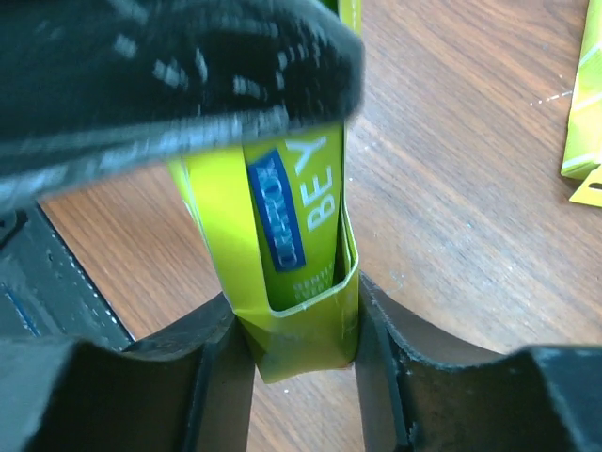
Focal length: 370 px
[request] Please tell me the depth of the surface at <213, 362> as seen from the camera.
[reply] Roughly 74 mm from the viewpoint.
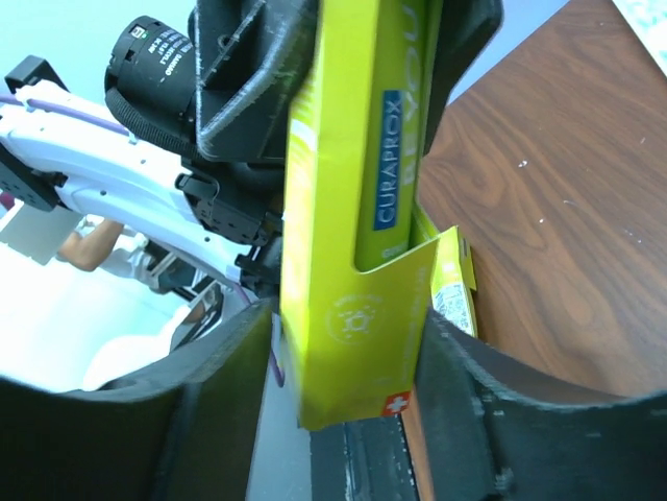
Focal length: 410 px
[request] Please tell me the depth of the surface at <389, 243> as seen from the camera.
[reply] Roughly 106 mm from the viewpoint.
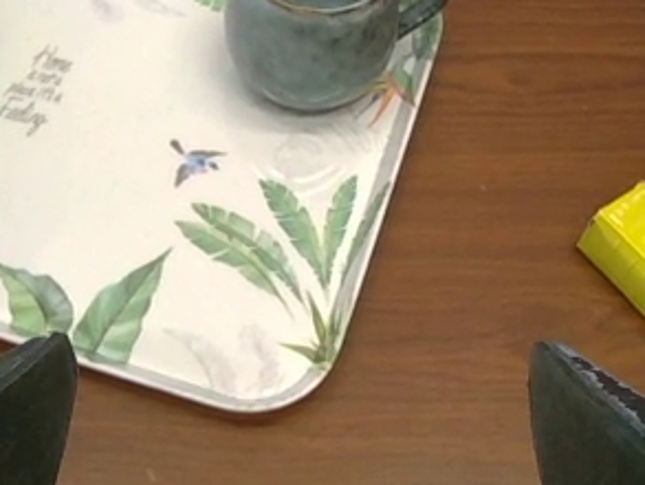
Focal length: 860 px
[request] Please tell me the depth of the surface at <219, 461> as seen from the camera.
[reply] Roughly 405 mm from the viewpoint.
